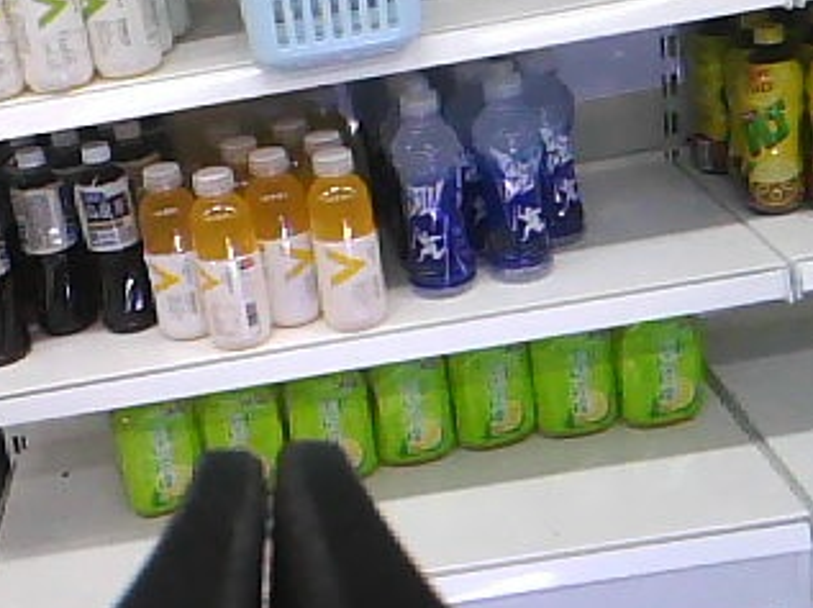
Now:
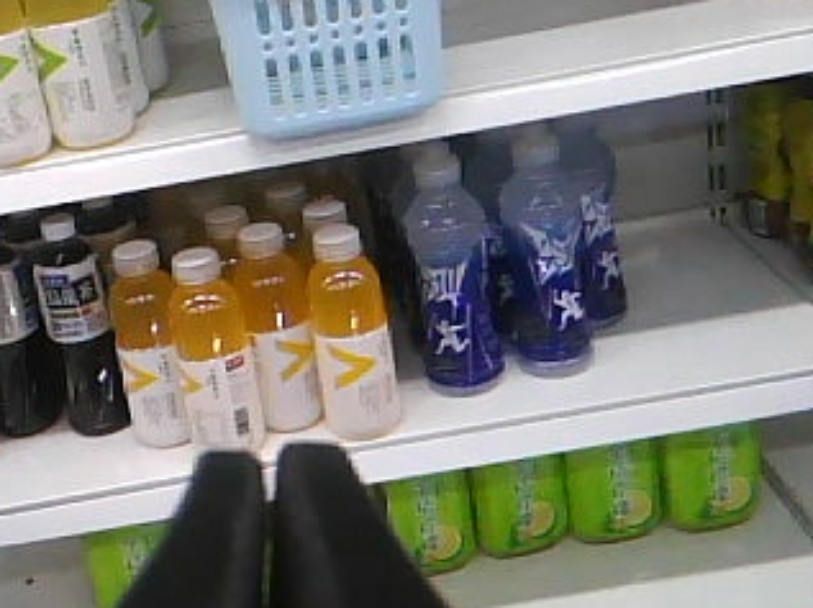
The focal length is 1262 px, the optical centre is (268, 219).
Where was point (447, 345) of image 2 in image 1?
[427, 253]
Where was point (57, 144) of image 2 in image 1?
[98, 74]
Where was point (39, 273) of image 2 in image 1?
[79, 191]
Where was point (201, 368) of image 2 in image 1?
[217, 267]
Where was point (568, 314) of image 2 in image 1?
[530, 227]
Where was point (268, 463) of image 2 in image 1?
[273, 347]
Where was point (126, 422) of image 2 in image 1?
[153, 320]
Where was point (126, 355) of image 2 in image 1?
[154, 259]
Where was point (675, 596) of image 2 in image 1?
[625, 477]
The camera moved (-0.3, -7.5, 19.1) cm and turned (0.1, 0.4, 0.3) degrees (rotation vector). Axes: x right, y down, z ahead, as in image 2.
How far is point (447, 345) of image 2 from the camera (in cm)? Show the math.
Match in image 1: (427, 253)
Lens distortion: small
Corrected for the turn = (427, 253) rotated by (-0.1, -0.4, -0.3) degrees = (418, 254)
Parallax in y = 254 - 345 = -91 px
Pixels from centre = 254 - 219 = 35 px
Depth = (focal length * move down - pixels from centre * move ahead) / parallax = (1262 * (-7.5) - 35 * 19.1) / (-91) = (-9465 - 668.5) / (-91) = -10133.5 / (-91) = 111.4 cm
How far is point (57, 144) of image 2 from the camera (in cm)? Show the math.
Match in image 1: (98, 74)
Lens distortion: small
Corrected for the turn = (98, 74) rotated by (-0.1, -0.4, -0.3) degrees = (88, 77)
Parallax in y = 77 - 144 = -67 px
Pixels from centre = 77 - 219 = -142 px
Depth = (focal length * move down - pixels from centre * move ahead) / parallax = (1262 * (-7.5) - (-142) * 19.1) / (-67) = (-9465 - (-2712.2)) / (-67) = -6752.8 / (-67) = 100.8 cm
